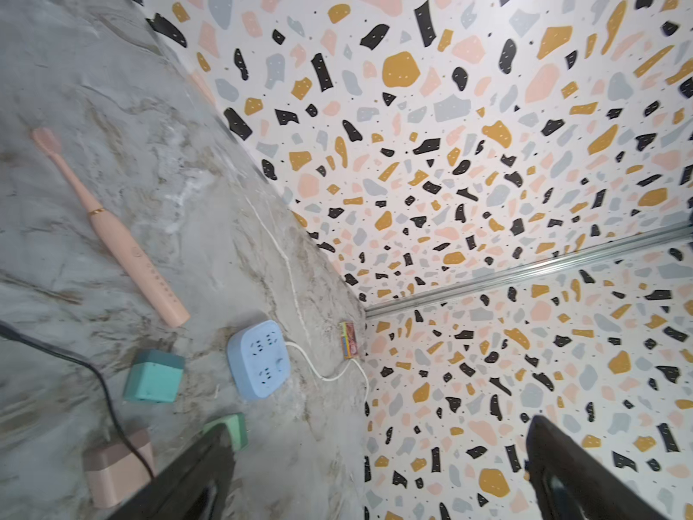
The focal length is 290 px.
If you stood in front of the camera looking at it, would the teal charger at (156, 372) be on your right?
yes
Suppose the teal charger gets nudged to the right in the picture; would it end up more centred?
yes
